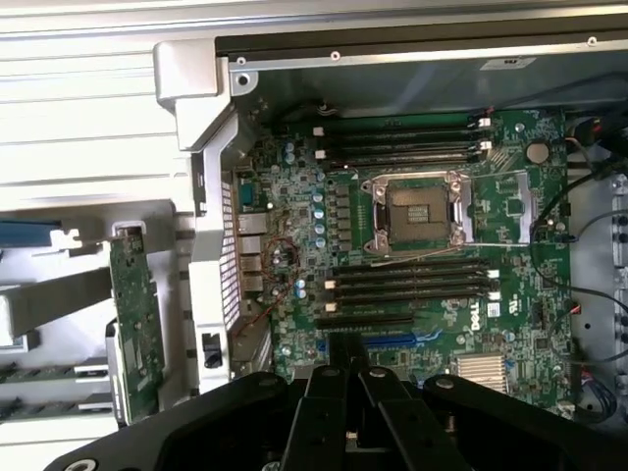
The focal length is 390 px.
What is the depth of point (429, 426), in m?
0.080
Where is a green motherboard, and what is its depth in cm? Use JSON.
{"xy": [360, 205], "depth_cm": 35.9}
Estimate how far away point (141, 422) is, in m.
0.085
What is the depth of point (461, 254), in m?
0.363
